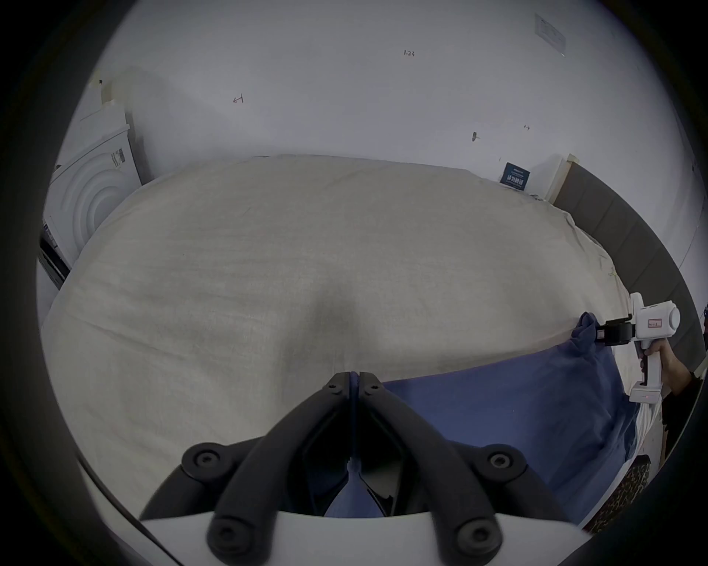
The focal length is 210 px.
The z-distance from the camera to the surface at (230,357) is 19.1 cm.
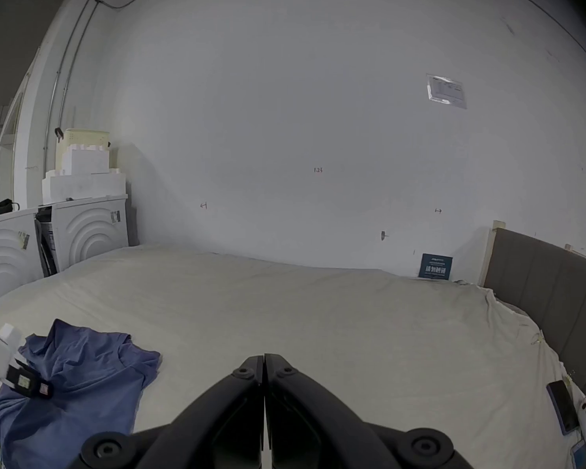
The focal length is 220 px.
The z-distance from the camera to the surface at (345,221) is 107.5 cm.
